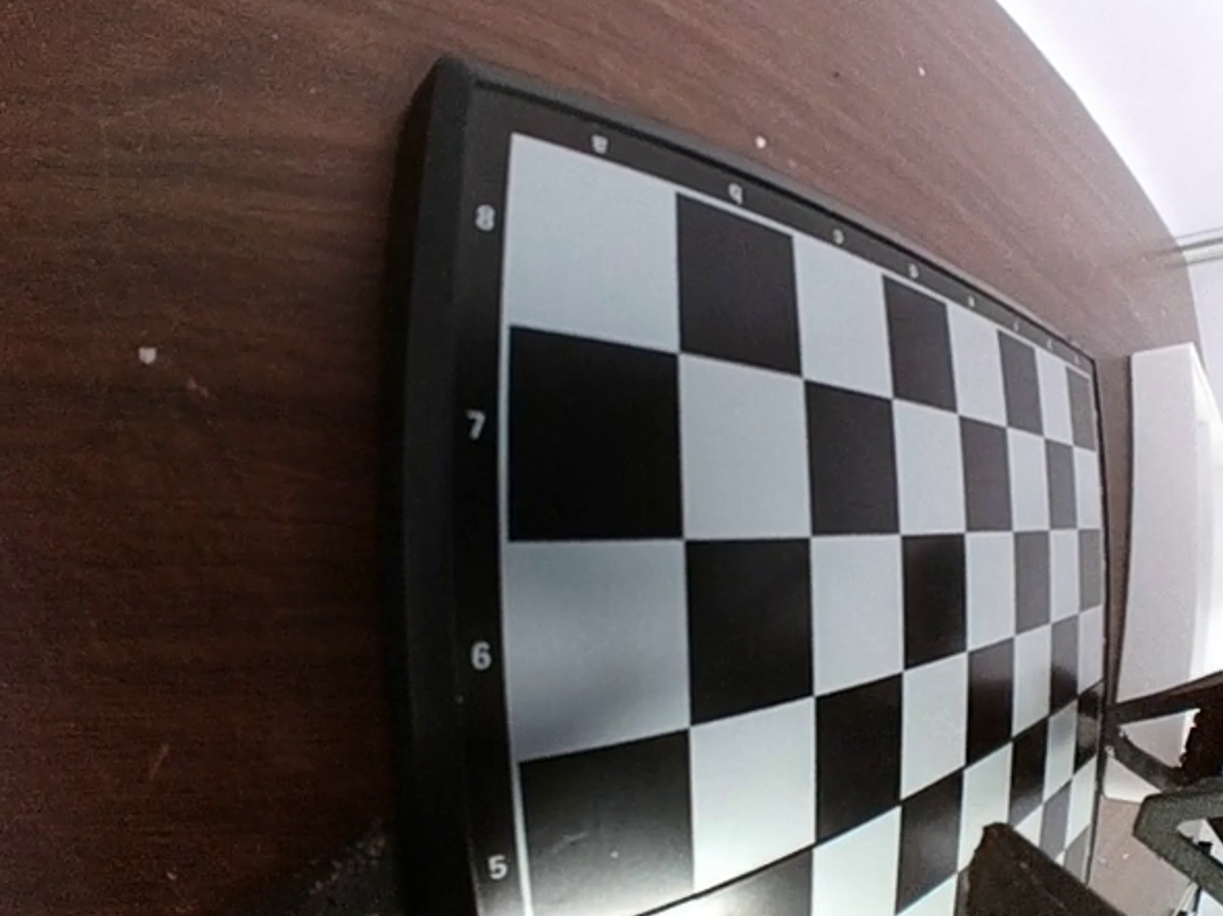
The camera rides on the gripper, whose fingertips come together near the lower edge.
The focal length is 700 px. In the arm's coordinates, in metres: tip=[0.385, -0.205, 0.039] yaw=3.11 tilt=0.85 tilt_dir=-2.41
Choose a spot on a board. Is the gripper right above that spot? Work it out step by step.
Board: pixel (749, 566)
Spot straight below the gripper: (622, 839)
Gap right in the image ~ 0.028 m
Gap up in the image ~ 0.046 m
Image right, in the arm's axes = (cos(yaw), sin(yaw)) = (cos(3.11), sin(3.11)) = (-1.000, 0.032)
Image up, in the arm's axes = (-sin(yaw), cos(yaw)) = (-0.032, -1.000)
Move = gap right * image right + gap up * image up = 0.028 * (-1.000, 0.032) + 0.046 * (-0.032, -1.000) = (-0.029, -0.045) m
Target = tip + move = (0.385, -0.205) + (-0.029, -0.045) = (0.356, -0.250) m
Distance to move = sqrt((-0.029)**2 + (-0.045)**2) = 0.054 m
Lined up (within 0.02 m)? 0.054 >= 0.02, so no
